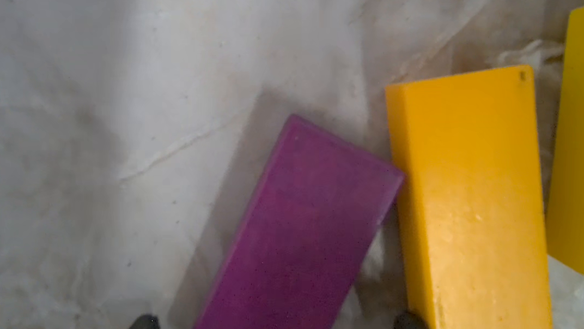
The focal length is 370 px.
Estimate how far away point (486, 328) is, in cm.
8.5
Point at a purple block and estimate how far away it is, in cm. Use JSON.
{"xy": [326, 191], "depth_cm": 8.4}
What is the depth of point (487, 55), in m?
0.096
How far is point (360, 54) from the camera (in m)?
0.096
